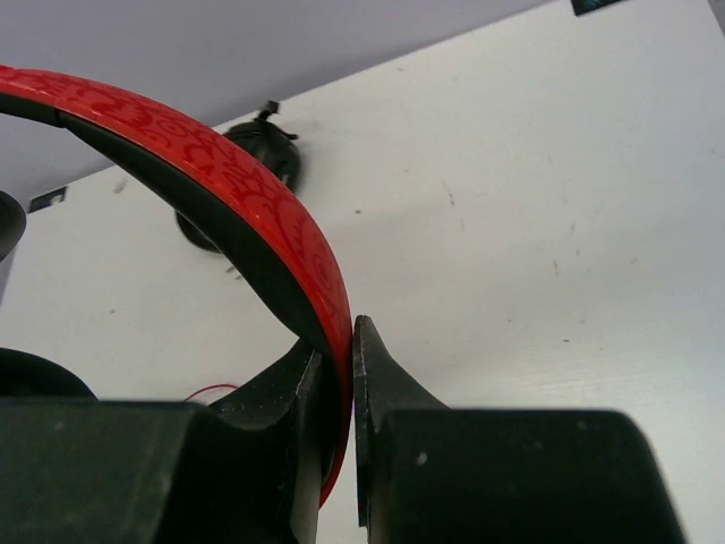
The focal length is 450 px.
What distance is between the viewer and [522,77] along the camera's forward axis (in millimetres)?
498

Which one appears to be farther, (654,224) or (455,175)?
(455,175)

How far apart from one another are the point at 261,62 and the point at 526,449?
66.4cm

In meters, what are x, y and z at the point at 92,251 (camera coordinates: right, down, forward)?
(-0.447, -0.046, 0.727)

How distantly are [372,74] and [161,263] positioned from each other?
40.1 centimetres

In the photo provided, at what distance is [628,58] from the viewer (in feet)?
1.489

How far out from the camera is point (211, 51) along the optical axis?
583 mm

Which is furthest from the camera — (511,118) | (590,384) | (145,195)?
(145,195)

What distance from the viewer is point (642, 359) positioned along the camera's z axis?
362 mm

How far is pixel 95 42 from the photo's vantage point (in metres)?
0.563

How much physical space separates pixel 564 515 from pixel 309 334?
3.25 inches

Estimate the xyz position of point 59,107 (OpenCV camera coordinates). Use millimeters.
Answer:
(-62, -35, 90)

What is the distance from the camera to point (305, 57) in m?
0.595

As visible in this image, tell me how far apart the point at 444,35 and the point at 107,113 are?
0.570m

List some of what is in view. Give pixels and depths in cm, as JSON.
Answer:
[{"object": "headband", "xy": [266, 215], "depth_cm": 9.8}]

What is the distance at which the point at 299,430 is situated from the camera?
75 mm

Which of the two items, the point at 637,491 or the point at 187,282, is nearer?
the point at 637,491

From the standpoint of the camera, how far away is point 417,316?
0.456 meters
